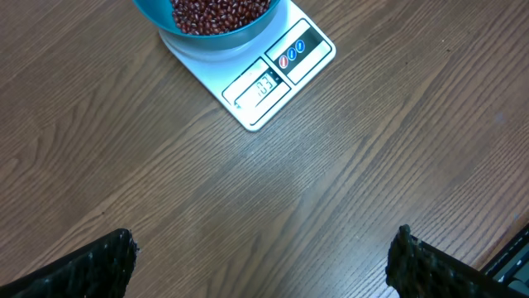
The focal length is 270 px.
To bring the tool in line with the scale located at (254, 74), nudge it left.
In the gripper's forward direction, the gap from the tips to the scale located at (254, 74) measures 26.4 cm.
